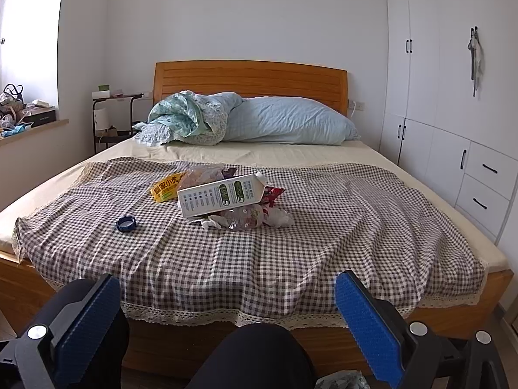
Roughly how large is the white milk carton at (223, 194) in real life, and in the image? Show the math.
Physical span ≈ 21.7 cm
Opposite edges: (179, 204), (265, 185)
Apparent span = √((265 - 179)² + (204 - 185)²) = 88 px
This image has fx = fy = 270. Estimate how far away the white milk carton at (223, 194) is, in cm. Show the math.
Distance from the camera = focal length · physical span / apparent span = 270 · 21.7 / 88 = 66.6 cm
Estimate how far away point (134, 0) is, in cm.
198.2
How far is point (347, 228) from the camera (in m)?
0.703
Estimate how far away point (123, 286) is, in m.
0.508
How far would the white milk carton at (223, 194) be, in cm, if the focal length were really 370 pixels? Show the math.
Distance from the camera = focal length · physical span / apparent span = 370 · 21.7 / 88 = 91.2 cm
